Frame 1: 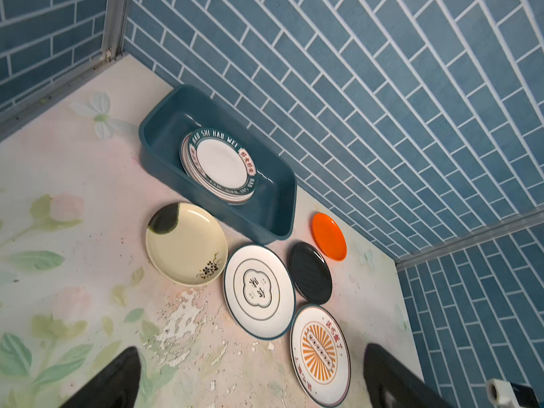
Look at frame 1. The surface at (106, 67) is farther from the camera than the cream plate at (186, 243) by 0.096 metres.
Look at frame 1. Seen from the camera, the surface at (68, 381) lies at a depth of 0.227 metres.
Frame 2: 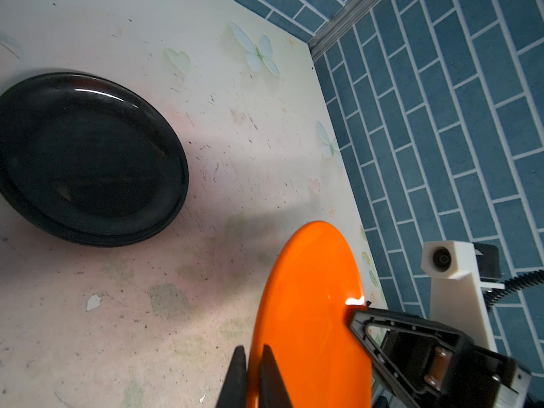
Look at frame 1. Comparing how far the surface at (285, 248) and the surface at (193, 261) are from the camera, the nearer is the surface at (193, 261).
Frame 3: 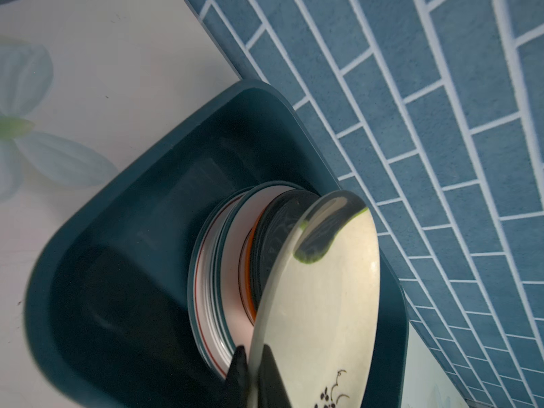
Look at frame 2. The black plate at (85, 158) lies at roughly 0.193 metres from the camera.
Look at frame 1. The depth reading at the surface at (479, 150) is 0.677 metres.
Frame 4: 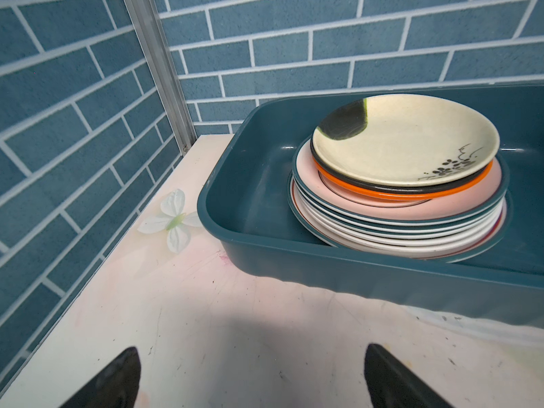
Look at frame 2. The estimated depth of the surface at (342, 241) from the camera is 0.171 metres.
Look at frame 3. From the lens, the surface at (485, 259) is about 0.363 metres away.
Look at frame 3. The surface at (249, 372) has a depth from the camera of 0.072 metres.
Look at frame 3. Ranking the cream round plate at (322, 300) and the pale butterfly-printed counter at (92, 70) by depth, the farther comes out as the pale butterfly-printed counter.
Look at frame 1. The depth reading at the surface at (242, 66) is 0.582 metres.
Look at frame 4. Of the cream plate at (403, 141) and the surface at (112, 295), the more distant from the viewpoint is the cream plate at (403, 141).
